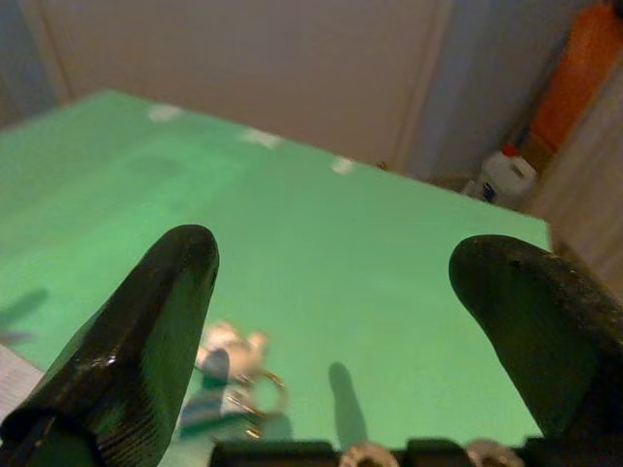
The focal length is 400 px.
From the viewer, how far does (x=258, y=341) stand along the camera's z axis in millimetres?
256

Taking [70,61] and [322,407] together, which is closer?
[322,407]

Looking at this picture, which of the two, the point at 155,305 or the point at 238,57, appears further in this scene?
the point at 238,57

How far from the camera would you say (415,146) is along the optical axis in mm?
1100

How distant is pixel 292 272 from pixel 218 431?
135 millimetres

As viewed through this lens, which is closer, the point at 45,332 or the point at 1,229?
the point at 45,332

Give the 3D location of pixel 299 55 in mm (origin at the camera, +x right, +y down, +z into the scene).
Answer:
(-27, -396, 898)

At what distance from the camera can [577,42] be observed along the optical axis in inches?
34.14

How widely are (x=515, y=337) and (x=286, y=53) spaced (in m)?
0.920

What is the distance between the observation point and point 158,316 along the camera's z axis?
66 mm

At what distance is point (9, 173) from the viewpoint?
0.387m

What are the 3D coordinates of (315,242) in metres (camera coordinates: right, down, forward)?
(0.004, 0.013, 0.358)

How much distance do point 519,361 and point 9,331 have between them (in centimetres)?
30.4

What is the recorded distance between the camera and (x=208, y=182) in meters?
0.408

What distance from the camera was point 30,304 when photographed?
0.276 m

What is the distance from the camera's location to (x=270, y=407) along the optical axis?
24.0 cm

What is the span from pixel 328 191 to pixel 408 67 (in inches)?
26.21

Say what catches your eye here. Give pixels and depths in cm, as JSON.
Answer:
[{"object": "keys", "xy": [238, 395], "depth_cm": 23.2}]
